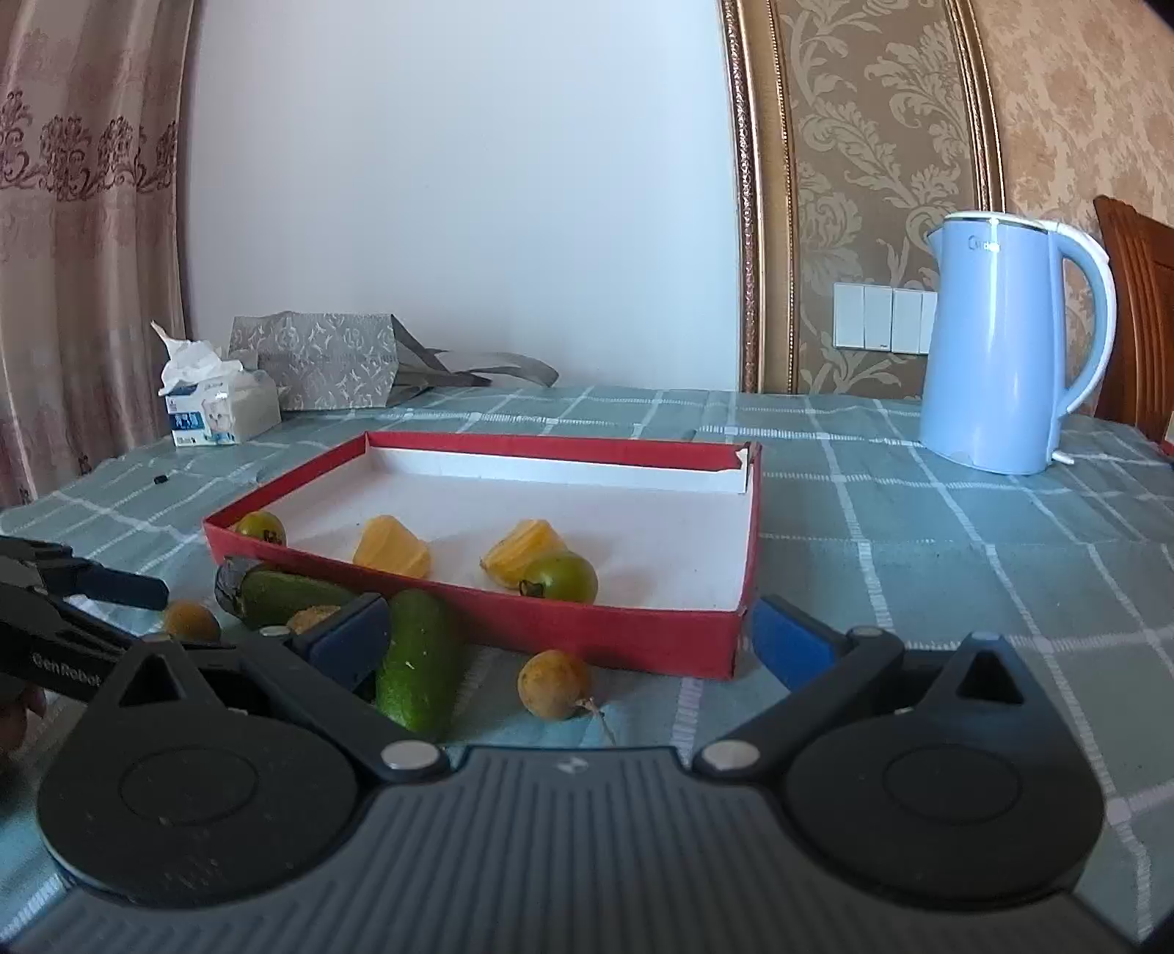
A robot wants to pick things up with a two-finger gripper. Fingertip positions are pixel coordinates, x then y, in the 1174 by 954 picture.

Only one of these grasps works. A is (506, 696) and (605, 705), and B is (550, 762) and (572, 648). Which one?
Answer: A

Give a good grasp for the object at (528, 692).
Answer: [[503, 701], [605, 691]]

